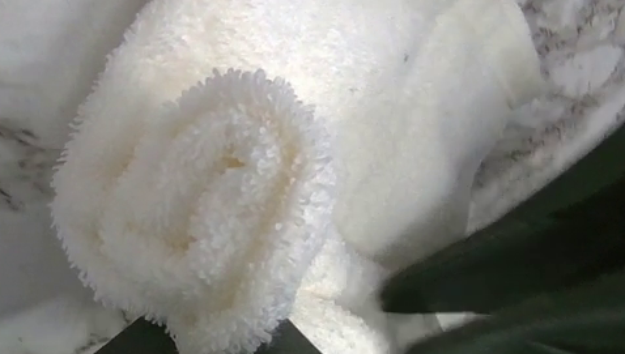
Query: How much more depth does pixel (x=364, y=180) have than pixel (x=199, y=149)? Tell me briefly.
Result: I'd say 0.081m.
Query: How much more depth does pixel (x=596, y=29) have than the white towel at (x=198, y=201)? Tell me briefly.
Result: I'd say 0.201m.
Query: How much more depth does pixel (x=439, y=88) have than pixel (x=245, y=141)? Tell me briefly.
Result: I'd say 0.103m.
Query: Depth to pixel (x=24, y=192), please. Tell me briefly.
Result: Maybe 0.128m.
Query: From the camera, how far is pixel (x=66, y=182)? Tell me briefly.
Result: I'd say 0.117m.
